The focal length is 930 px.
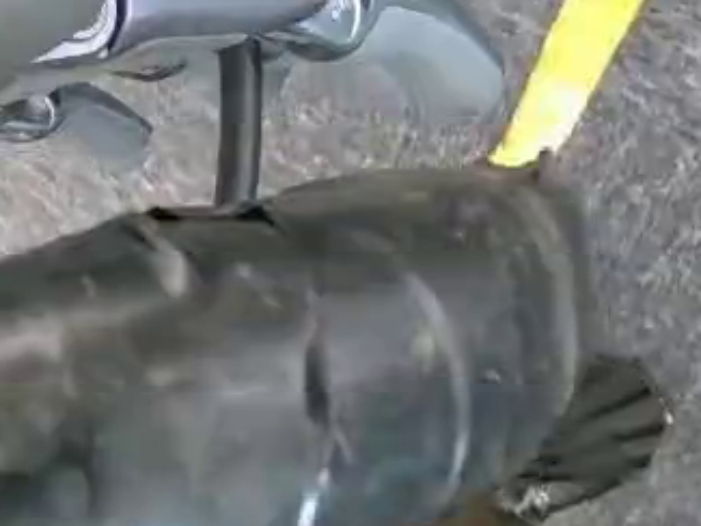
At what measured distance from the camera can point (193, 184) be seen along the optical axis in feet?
2.630

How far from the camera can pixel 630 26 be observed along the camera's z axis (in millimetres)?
641

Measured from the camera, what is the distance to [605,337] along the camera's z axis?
0.711 m

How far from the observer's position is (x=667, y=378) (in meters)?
0.697

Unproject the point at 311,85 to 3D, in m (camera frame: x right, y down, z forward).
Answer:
(-0.033, -0.138, 0.736)

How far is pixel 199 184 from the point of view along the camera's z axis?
798 millimetres

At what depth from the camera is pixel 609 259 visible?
693mm

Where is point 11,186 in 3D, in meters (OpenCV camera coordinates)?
(-0.329, -0.074, 0.872)

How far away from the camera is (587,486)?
72.8 centimetres

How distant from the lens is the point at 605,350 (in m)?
0.713

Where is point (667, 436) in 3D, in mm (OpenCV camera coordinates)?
(236, 132, 713)

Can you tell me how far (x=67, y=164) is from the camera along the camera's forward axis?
84.3cm
